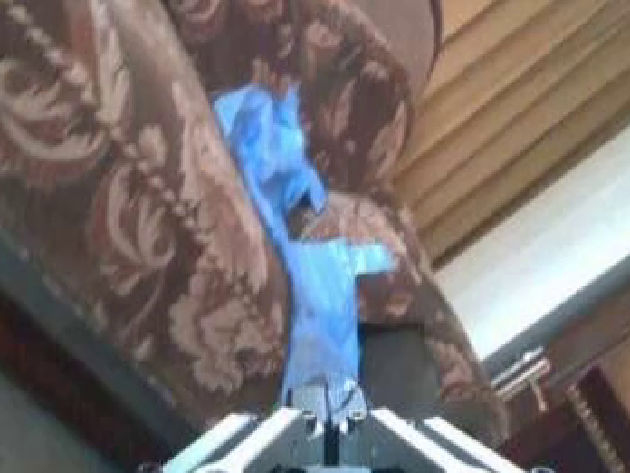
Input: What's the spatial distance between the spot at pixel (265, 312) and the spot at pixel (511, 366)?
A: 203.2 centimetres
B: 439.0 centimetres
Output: A: 203.2 centimetres
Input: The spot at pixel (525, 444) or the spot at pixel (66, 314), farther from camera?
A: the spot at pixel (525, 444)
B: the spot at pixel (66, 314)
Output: B: the spot at pixel (66, 314)
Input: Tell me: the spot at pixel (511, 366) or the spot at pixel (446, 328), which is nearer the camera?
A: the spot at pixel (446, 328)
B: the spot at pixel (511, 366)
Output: A: the spot at pixel (446, 328)
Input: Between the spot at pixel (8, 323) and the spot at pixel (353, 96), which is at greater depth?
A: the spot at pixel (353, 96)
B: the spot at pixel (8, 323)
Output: A: the spot at pixel (353, 96)
